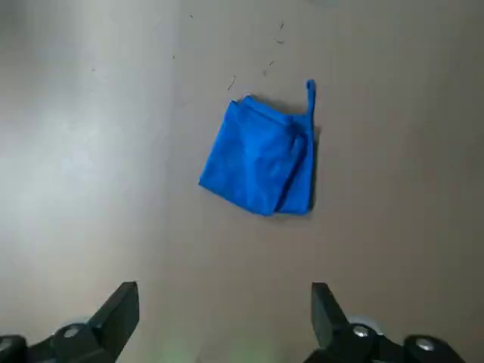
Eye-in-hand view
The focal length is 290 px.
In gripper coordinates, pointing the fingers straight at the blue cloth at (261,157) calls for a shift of 33 millimeters right and 60 millimeters up.
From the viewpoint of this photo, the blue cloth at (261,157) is 404 millimeters away.
